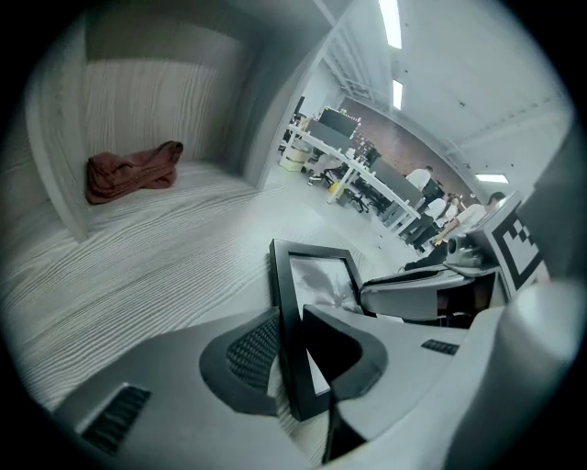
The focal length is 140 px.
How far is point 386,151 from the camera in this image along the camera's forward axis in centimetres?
353.5

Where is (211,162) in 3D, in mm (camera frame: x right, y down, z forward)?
(-161, -148, 230)

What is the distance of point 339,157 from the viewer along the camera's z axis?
1886mm

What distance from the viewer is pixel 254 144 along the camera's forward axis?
0.202 meters

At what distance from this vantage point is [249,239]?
6.01 inches

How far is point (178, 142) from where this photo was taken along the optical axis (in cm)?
14.2

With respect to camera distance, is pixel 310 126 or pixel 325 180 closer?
pixel 310 126

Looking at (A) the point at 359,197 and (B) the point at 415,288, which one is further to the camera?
(A) the point at 359,197

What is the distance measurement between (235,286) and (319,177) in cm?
307.4

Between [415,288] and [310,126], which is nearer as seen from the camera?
[415,288]

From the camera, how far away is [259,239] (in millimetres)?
159

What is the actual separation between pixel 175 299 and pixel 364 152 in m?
2.607

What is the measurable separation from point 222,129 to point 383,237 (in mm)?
2993

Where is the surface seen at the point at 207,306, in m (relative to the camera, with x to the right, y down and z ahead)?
(-0.065, 0.053, 0.090)

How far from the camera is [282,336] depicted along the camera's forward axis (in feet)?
0.337

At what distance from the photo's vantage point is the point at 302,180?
257.6cm

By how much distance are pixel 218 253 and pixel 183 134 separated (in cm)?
22.4

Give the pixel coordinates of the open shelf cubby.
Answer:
(156,101)
